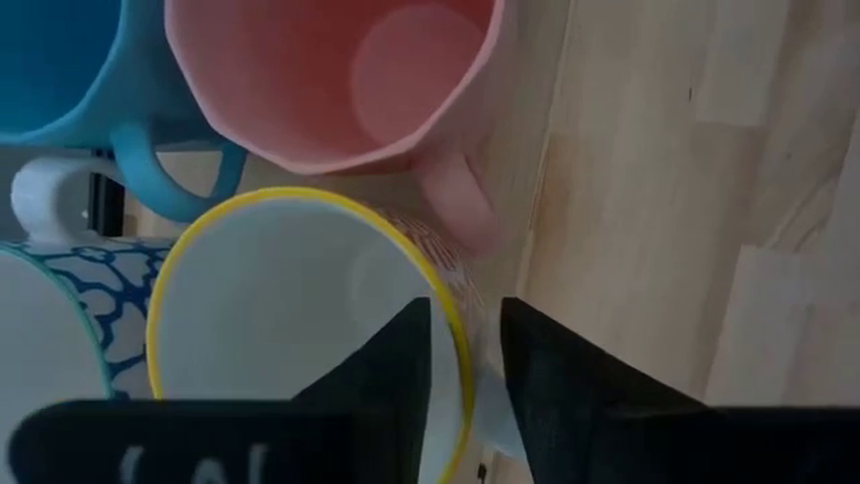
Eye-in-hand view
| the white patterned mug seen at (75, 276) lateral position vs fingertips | 11.1 cm to the left |
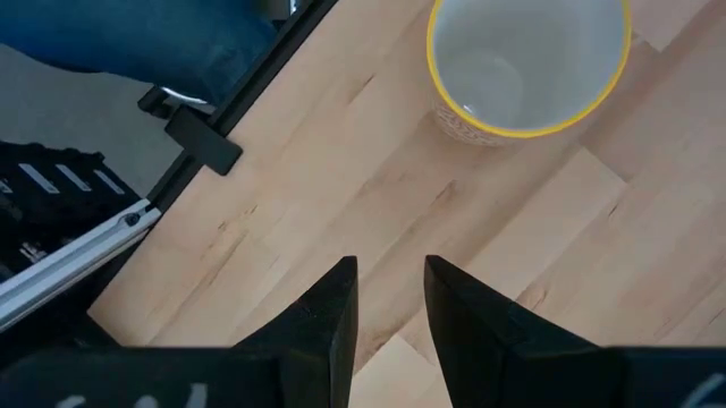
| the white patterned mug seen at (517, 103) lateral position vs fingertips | 10.0 cm to the right |
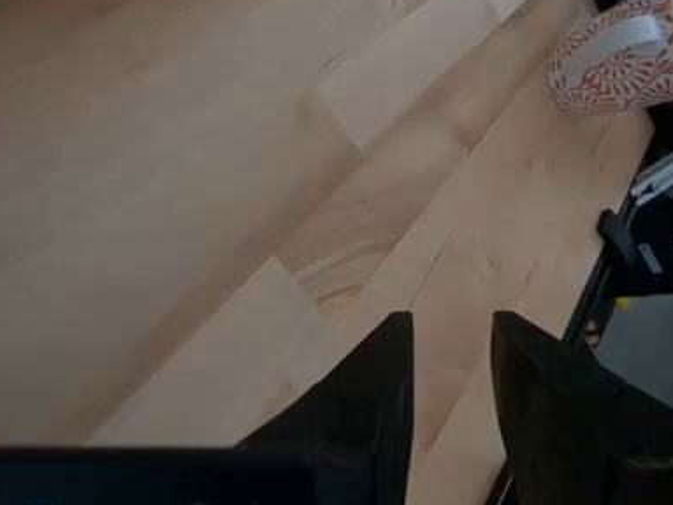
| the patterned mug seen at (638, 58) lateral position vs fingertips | 15.0 cm to the right |
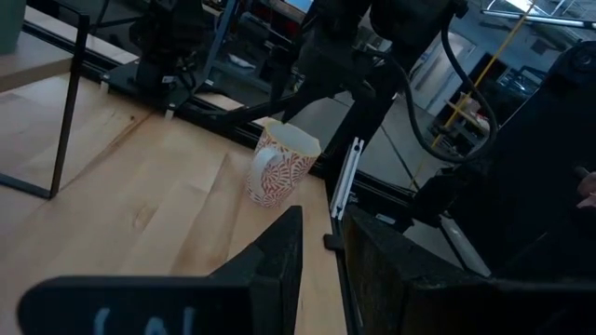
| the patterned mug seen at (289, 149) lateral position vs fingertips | 2.5 cm to the left |
